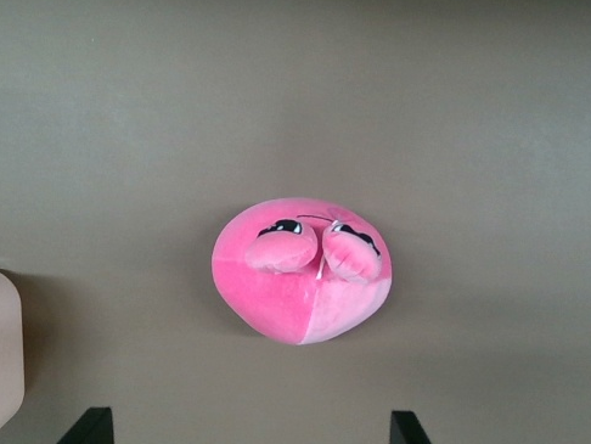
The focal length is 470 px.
Q: Find the depth of the surface at x=460, y=442. Answer in m.
A: The surface at x=460, y=442 has a depth from the camera of 0.569 m.
Q: Find the depth of the surface at x=353, y=62. Answer in m.
A: The scene depth at the surface at x=353, y=62 is 0.543 m.
Q: From where this photo was taken, how far away is the surface at x=414, y=288 (m)?
A: The distance between the lens and the surface at x=414, y=288 is 0.558 m.
Q: What's the camera's distance to the surface at x=201, y=276 (m)?
A: In this image, the depth of the surface at x=201, y=276 is roughly 0.559 m.
